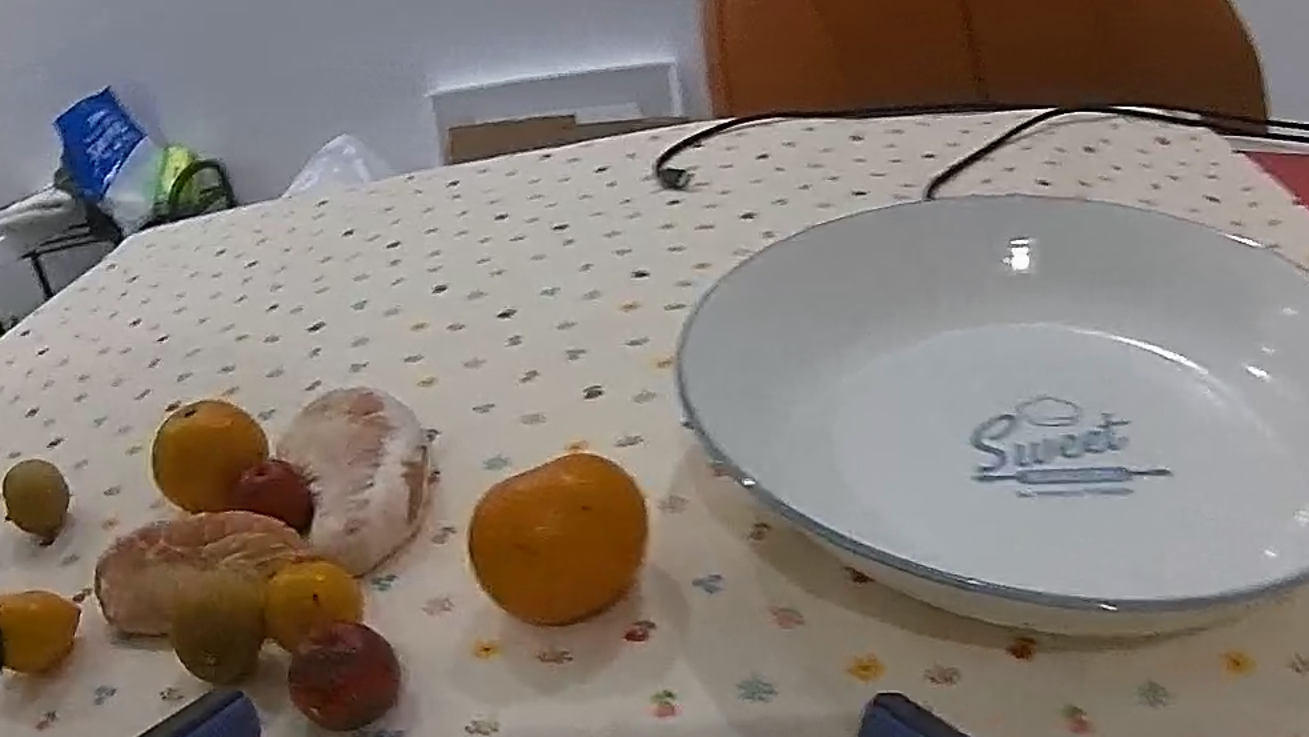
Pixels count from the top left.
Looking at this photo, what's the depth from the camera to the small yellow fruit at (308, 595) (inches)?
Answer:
That's 9 in.
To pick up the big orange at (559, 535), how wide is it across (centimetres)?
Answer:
Somewhere near 4 cm.
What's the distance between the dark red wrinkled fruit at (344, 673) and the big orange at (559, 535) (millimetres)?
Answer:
approx 58 mm
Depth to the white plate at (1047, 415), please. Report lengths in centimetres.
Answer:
About 26 cm.
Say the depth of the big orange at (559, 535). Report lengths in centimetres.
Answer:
Around 22 cm.
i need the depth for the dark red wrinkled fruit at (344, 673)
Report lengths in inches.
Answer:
It's 9 in away.
